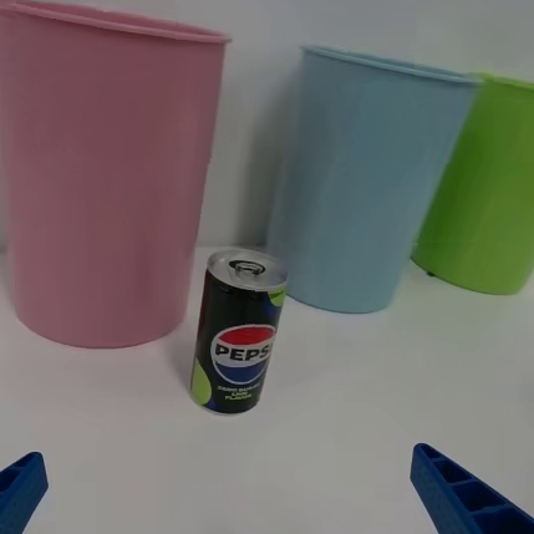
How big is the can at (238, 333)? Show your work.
Physical size ≈ 11.3 cm
Edge pixels: (227, 414), (250, 251)
Size in pixels = √((250 − 227)² + (414 − 251)²) = 165 px
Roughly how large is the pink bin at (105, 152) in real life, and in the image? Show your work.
Physical size ≈ 26.4 cm
Edge pixels: (55, 339), (104, 12)
Size in pixels = √((104 − 55)² + (339 − 12)²) = 331 px
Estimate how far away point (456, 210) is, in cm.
56.0
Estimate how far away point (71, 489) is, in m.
0.267
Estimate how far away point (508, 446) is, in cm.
34.9
